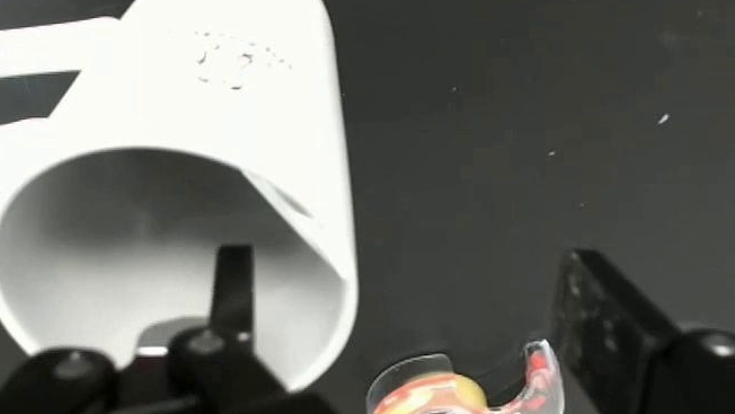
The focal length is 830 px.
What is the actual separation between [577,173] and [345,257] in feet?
0.566

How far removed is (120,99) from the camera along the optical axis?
0.170m

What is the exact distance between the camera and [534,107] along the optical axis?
306 millimetres

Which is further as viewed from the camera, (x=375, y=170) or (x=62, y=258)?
(x=375, y=170)

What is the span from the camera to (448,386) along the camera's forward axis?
1.227ft

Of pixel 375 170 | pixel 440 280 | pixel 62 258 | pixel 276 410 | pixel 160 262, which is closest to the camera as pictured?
pixel 276 410

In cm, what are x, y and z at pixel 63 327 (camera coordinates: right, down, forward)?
(-7.6, 3.0, 19.9)

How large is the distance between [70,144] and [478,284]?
230mm

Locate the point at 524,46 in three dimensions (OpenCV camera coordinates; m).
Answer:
(0.053, -0.055, 0.291)

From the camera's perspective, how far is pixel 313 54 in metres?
0.225

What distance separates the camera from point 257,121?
0.173m

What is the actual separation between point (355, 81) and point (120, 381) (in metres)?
0.195

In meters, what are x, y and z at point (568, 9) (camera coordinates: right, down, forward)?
(0.065, -0.065, 0.283)

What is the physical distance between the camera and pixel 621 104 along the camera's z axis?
0.306 meters

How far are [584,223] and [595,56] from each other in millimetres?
73

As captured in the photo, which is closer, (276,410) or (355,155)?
(276,410)

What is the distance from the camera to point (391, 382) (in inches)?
15.29

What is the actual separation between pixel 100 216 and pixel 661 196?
21.3cm

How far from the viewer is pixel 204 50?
0.193m

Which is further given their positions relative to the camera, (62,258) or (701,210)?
(701,210)

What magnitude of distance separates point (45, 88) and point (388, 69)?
126 mm

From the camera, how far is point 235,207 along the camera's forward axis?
266 mm

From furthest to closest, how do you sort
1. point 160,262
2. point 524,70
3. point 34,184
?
point 524,70
point 160,262
point 34,184
